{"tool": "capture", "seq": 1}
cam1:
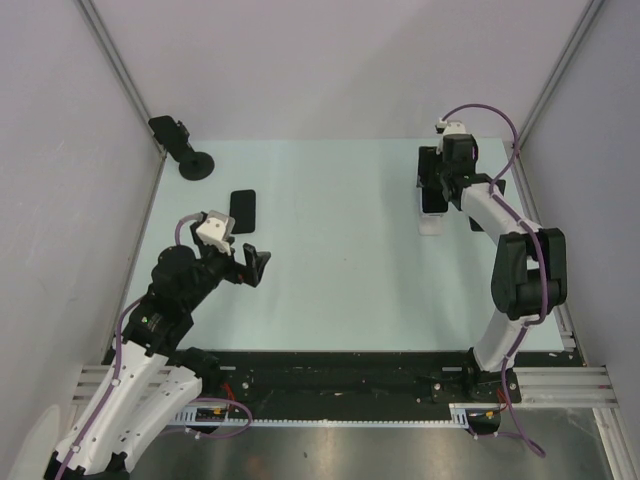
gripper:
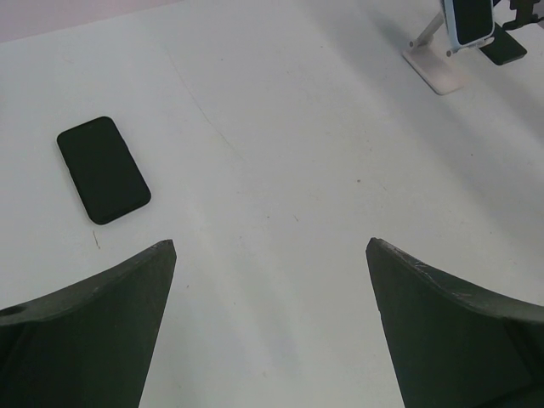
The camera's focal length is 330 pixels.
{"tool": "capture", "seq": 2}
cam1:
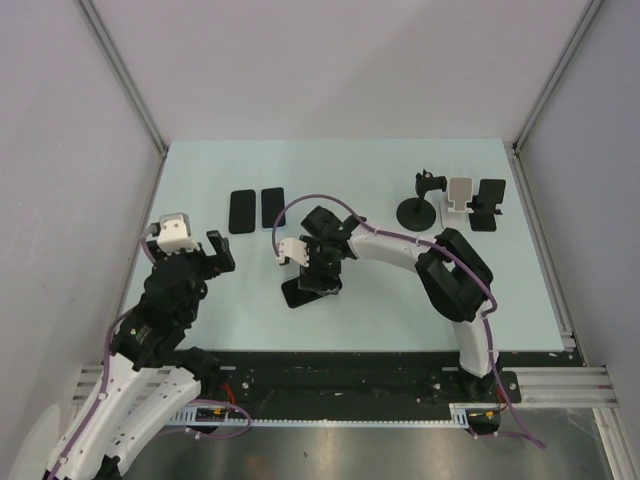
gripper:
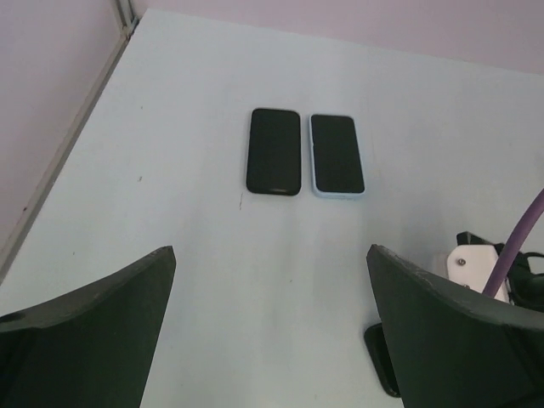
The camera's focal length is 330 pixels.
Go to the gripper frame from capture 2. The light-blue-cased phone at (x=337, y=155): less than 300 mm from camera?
No.
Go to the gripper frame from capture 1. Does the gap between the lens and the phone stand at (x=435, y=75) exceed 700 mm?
No.
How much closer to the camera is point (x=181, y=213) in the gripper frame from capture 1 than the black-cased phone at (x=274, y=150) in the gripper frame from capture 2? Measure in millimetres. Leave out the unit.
68
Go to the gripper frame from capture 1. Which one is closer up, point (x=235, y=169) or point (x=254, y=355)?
point (x=254, y=355)
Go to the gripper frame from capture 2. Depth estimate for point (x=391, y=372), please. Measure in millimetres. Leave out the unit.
354
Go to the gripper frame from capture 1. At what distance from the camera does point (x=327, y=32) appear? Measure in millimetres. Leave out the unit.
580
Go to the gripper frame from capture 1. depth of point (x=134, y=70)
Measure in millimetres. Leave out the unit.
506
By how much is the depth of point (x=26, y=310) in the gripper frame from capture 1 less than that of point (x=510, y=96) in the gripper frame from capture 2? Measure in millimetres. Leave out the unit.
527
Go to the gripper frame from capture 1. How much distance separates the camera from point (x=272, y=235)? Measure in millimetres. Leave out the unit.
404
